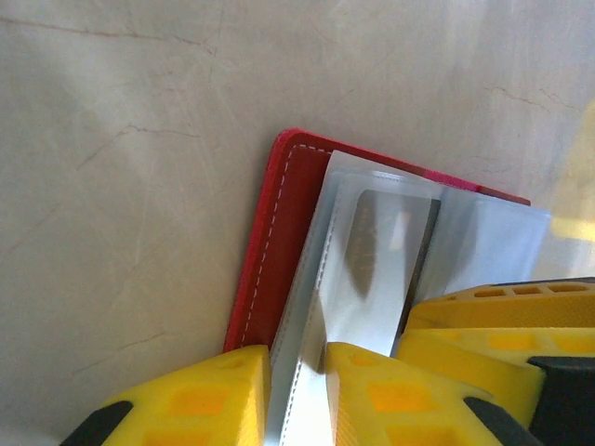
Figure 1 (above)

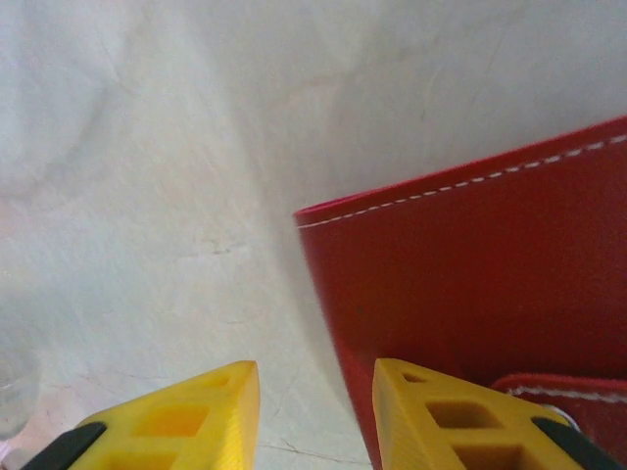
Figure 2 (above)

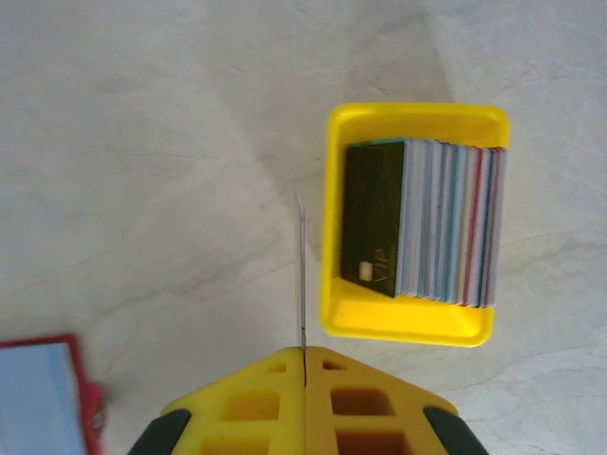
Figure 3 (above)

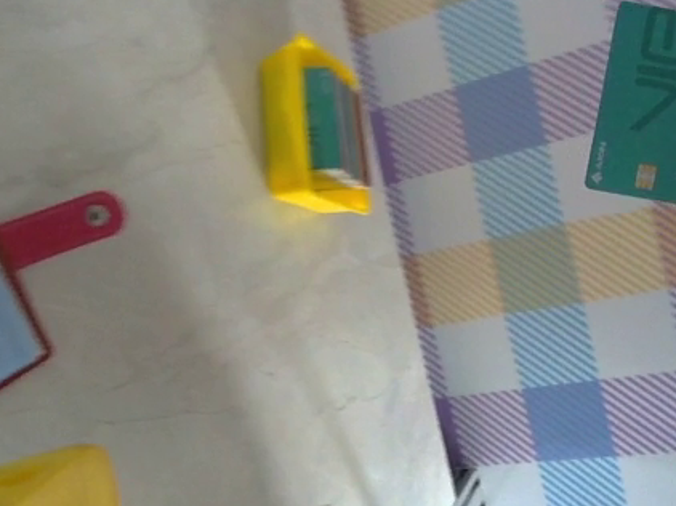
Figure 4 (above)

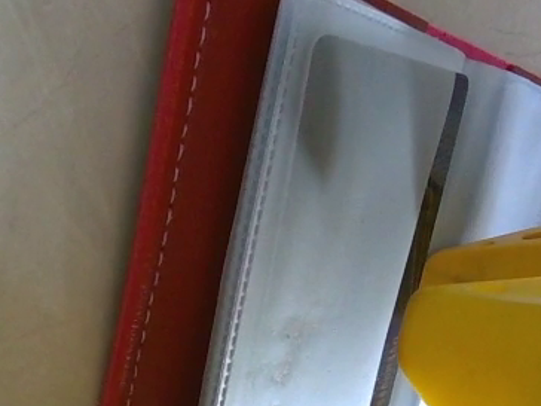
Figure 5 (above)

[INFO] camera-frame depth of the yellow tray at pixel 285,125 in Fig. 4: 46.7 cm
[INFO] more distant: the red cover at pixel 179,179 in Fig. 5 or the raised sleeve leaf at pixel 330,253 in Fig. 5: the raised sleeve leaf
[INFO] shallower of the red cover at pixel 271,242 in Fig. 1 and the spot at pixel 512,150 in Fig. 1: the red cover at pixel 271,242 in Fig. 1
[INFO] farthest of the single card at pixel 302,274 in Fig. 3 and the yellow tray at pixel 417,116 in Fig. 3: the single card
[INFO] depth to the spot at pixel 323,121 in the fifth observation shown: 8.6 cm
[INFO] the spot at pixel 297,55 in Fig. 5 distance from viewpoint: 7.9 cm
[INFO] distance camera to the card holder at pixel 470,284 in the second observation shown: 8.5 cm
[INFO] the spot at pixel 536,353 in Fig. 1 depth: 8.2 cm
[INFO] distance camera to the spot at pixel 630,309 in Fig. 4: 64.2 cm
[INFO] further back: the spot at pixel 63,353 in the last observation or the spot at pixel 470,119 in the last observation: the spot at pixel 470,119 in the last observation
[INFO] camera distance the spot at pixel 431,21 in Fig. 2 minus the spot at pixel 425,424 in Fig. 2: 2.2 cm
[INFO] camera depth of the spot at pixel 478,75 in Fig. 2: 8.2 cm
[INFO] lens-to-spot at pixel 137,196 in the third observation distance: 26.5 cm
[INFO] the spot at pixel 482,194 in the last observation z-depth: 13.9 cm
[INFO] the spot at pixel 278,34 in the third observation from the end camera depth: 24.2 cm
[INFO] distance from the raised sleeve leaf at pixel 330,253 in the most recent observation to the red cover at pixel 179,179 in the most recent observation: 3.2 cm
